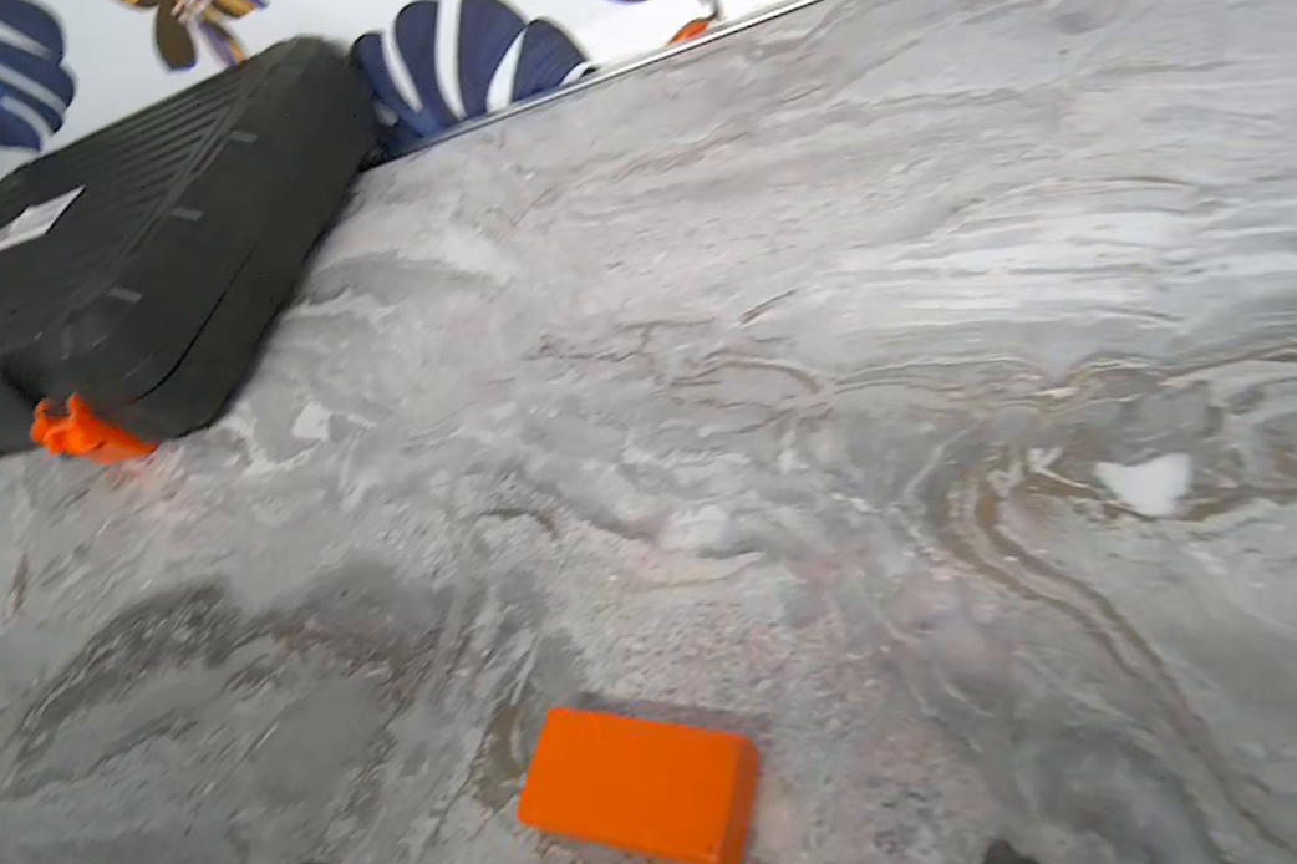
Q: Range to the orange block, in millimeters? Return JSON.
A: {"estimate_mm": 211}
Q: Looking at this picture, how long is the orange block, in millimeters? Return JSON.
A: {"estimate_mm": 62}
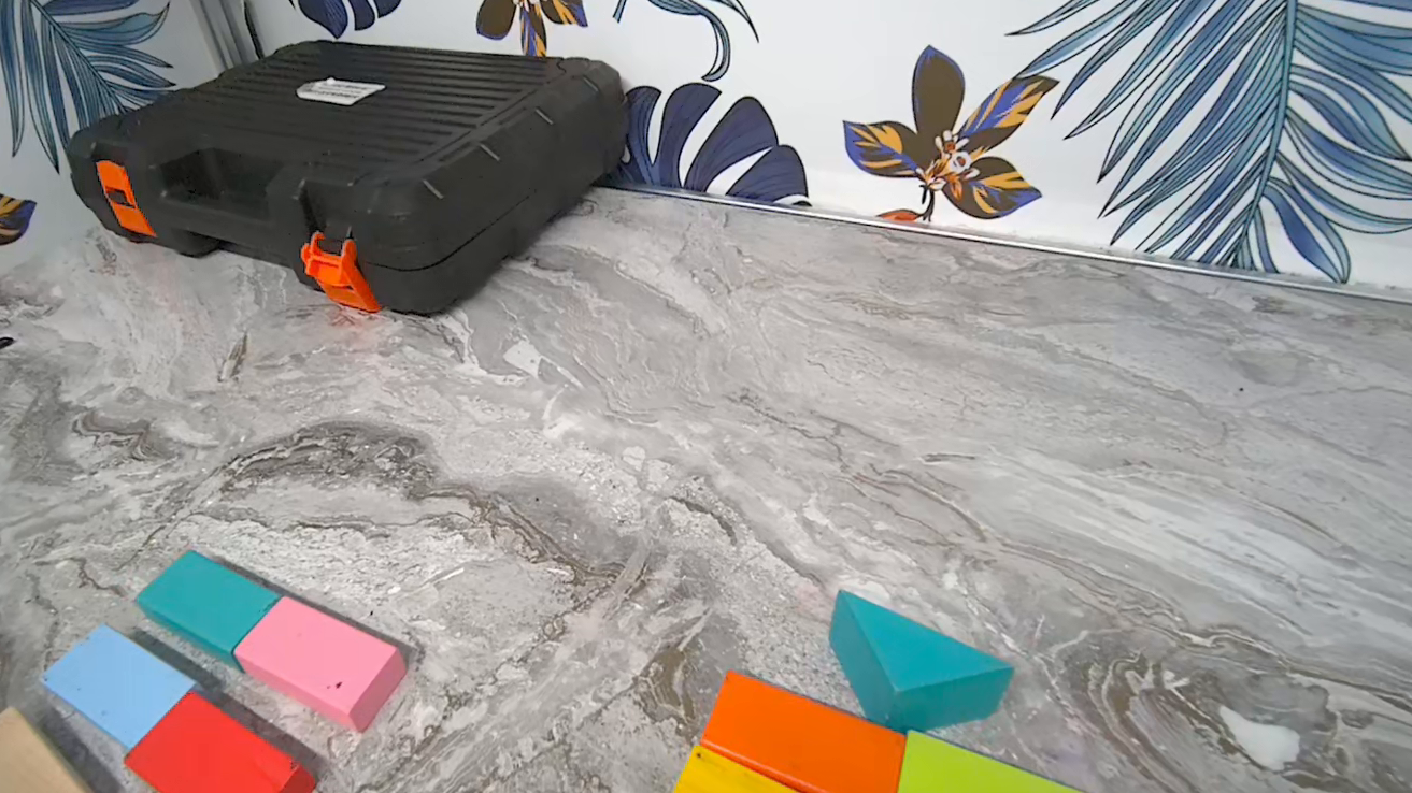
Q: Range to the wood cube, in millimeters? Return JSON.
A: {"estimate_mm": 250}
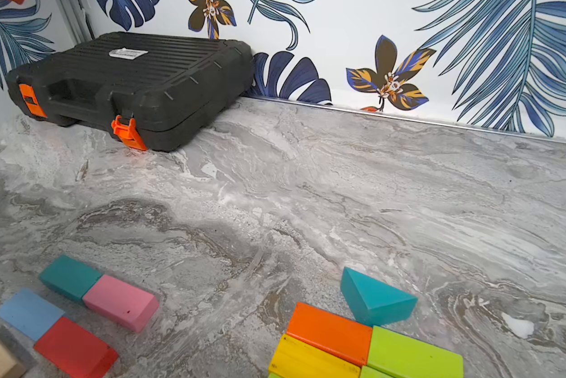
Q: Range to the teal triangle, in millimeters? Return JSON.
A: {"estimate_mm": 232}
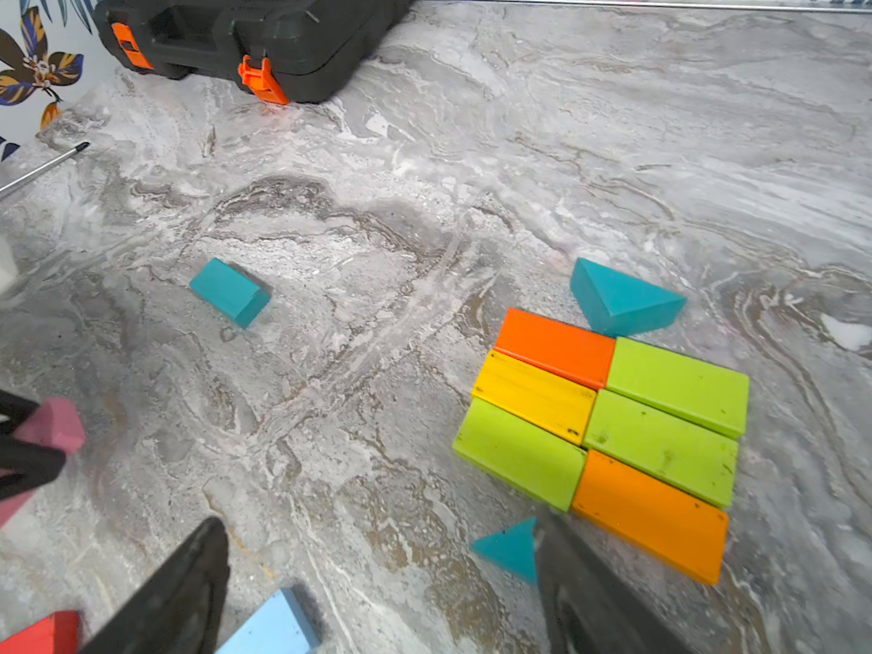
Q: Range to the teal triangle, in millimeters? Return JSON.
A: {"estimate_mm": 231}
